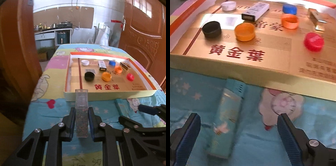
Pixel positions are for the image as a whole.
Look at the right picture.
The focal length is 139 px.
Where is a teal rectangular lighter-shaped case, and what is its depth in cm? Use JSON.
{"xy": [226, 120], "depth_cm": 12.4}
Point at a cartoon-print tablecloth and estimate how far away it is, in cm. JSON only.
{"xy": [321, 127], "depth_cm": 11.8}
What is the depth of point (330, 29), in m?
0.200
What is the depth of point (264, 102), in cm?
14.0
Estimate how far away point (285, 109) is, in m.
0.134
